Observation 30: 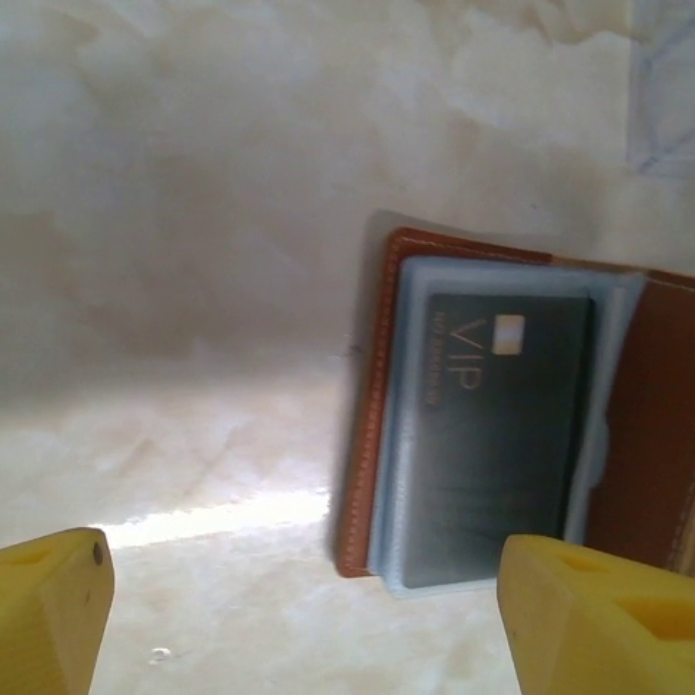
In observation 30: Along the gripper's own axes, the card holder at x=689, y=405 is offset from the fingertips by 9.2cm right, 0.1cm up and 4.7cm forward.
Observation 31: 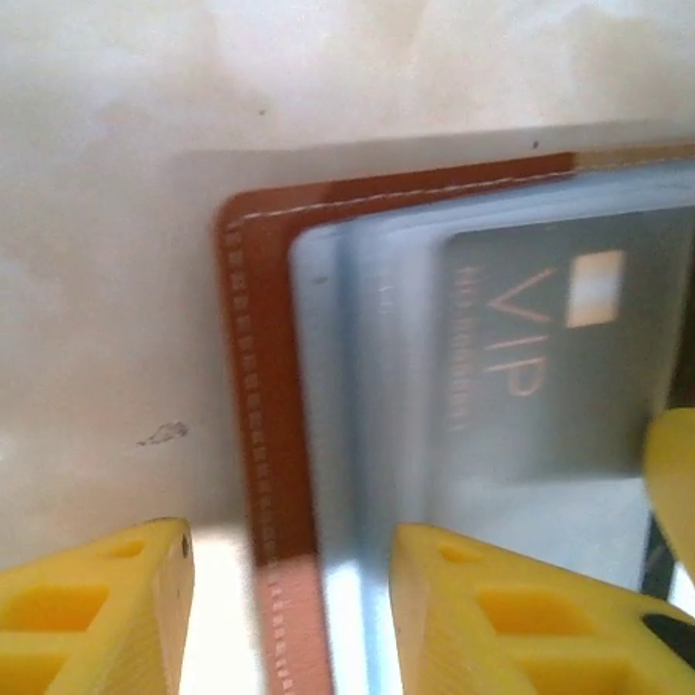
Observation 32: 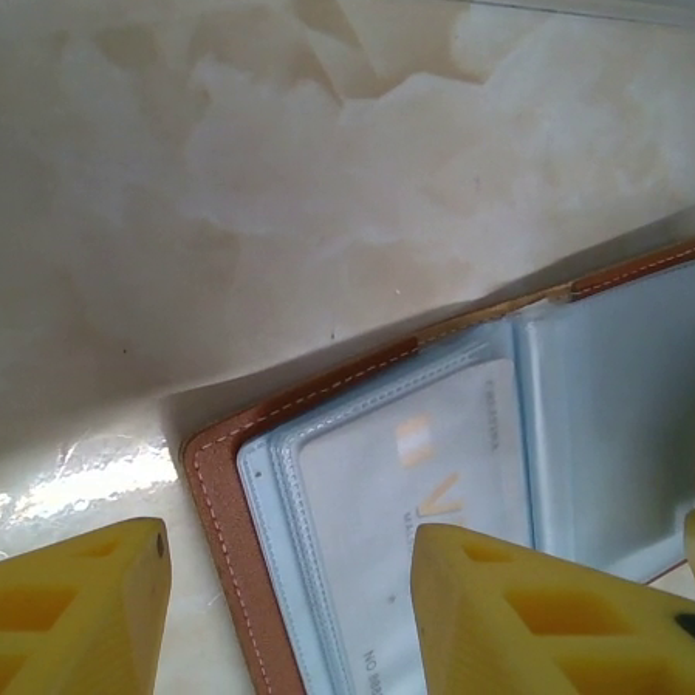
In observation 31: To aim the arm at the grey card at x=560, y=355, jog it 4.1cm right and 2.7cm up.
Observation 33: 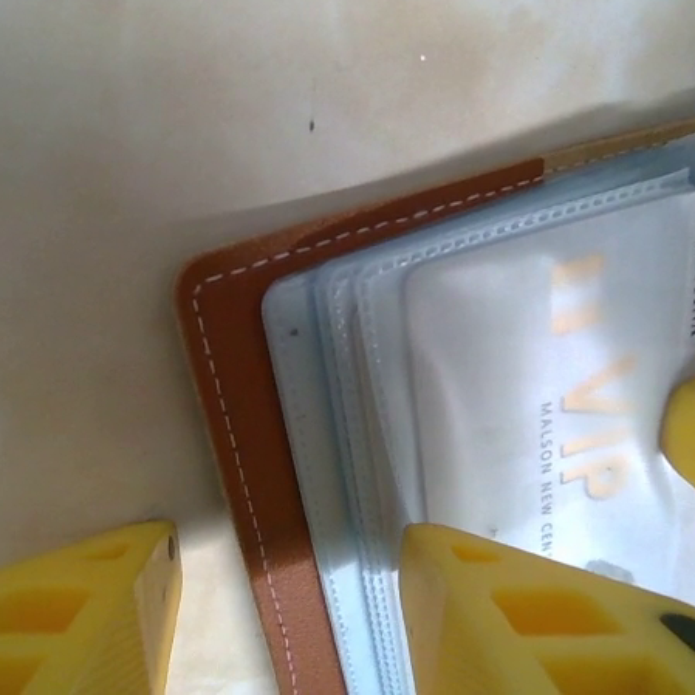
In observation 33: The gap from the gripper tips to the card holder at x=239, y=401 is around 2.8cm.
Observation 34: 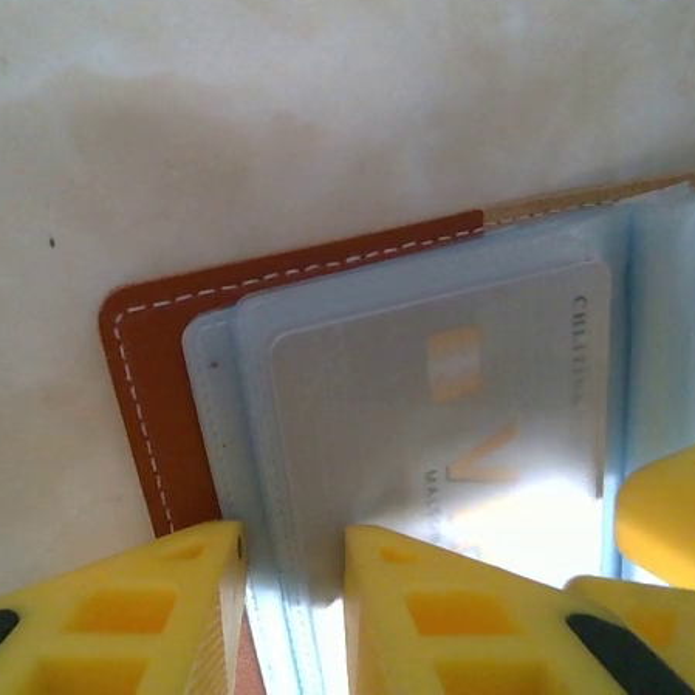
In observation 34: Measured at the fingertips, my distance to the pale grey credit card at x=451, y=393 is 3.4cm.
